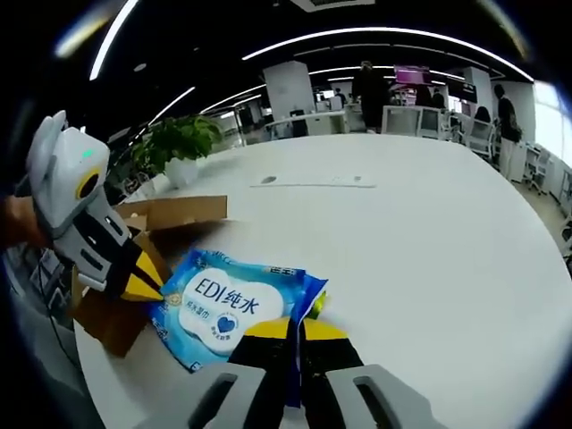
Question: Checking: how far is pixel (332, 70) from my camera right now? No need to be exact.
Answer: Approximately 4.35 meters

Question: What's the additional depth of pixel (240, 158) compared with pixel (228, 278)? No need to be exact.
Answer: Approximately 0.62 meters

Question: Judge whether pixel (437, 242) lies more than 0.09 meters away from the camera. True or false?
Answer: True

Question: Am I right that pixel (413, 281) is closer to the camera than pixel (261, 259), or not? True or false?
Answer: True

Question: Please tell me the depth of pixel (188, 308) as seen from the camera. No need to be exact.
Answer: Approximately 0.14 meters

